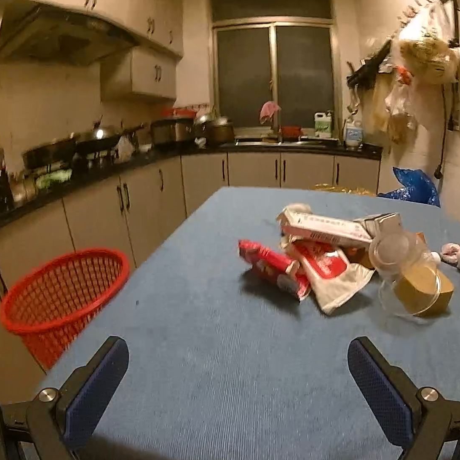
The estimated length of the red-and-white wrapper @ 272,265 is 8.9 cm.
